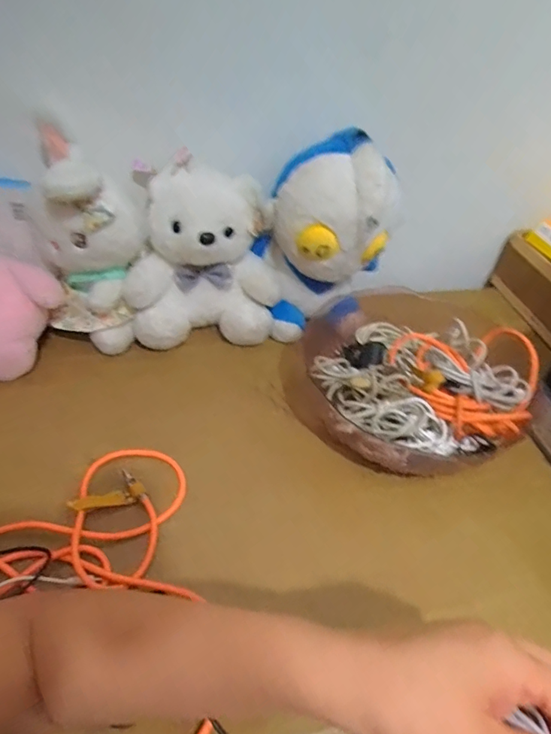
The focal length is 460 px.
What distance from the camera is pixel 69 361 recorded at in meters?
0.553

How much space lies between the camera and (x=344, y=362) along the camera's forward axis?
0.483m

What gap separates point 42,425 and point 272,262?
1.063 feet

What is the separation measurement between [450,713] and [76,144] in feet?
1.800

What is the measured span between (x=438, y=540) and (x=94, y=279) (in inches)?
17.84

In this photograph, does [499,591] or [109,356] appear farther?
[109,356]

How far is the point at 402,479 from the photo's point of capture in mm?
482

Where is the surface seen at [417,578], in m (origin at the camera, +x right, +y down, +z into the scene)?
(0.129, 0.192, 0.420)

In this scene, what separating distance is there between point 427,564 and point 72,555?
0.319 meters

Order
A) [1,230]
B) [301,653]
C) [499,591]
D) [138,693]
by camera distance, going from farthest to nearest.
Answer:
[1,230]
[499,591]
[138,693]
[301,653]

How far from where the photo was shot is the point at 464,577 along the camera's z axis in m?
0.424

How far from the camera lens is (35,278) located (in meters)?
0.489

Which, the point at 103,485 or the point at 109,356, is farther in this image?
the point at 109,356

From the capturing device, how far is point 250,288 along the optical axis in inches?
22.22

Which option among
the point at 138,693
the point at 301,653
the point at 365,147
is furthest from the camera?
the point at 365,147

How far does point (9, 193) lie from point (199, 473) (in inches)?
14.30

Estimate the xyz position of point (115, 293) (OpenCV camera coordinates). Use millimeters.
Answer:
(-184, -84, 530)

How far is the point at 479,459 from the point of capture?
456 mm

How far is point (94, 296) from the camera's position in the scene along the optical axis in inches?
20.55

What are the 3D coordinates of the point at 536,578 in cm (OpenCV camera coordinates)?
(24.7, 20.1, 43.6)

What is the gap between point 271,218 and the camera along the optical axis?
1.725 ft

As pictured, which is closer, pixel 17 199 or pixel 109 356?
pixel 17 199
